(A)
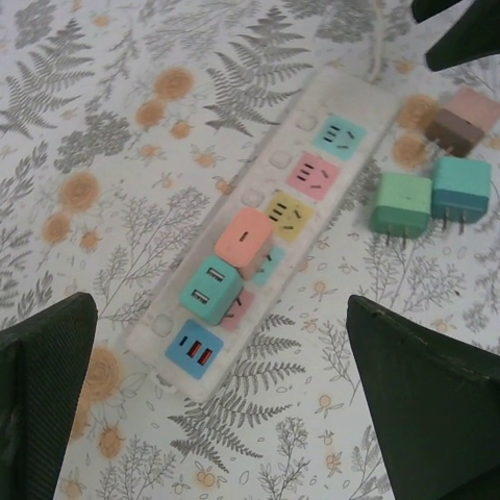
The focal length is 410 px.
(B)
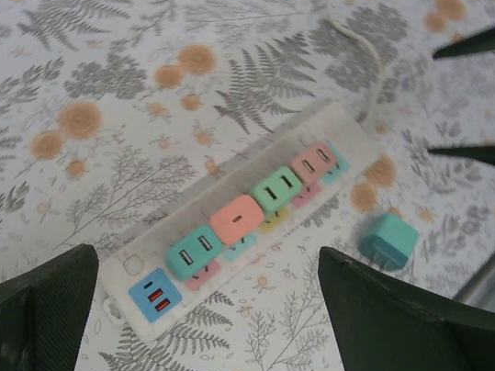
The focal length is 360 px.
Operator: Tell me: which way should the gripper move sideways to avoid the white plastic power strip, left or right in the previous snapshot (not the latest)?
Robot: Left
